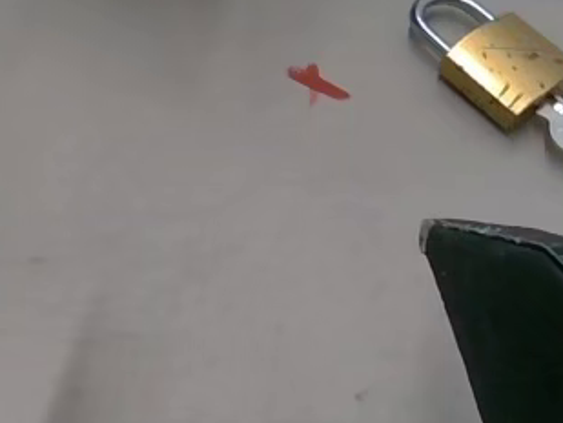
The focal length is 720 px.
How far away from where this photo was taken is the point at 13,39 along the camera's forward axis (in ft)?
0.58

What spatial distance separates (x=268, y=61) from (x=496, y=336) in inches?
4.33

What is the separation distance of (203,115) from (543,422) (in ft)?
0.36

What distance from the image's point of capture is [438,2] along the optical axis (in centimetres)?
19.3

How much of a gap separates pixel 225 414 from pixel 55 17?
4.40 inches

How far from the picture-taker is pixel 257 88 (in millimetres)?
178

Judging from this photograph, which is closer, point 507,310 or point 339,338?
point 507,310

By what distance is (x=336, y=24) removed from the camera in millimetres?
190

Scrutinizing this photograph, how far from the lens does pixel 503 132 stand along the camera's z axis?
17.7cm

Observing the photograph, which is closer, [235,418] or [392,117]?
[235,418]

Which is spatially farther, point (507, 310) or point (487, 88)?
point (487, 88)

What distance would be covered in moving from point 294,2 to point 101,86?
0.06m

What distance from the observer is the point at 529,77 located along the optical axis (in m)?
0.18

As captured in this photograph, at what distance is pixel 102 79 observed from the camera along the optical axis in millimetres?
175

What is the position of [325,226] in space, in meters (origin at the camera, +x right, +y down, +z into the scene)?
(0.009, 0.003, 0.161)

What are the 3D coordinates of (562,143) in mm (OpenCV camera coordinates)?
(62, -16, 174)

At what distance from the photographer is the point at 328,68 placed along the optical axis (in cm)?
18.3
